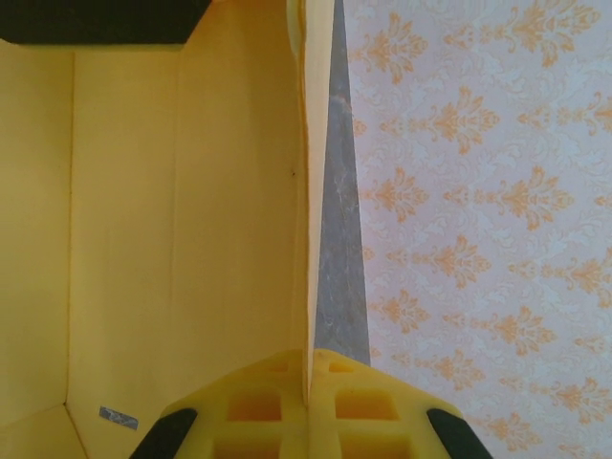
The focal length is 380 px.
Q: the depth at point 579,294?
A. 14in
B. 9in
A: A
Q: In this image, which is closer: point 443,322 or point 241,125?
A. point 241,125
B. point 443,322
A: A
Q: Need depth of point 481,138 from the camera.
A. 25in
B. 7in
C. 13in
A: C
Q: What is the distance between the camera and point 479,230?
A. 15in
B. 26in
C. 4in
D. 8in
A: A
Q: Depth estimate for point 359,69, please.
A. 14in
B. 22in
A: A
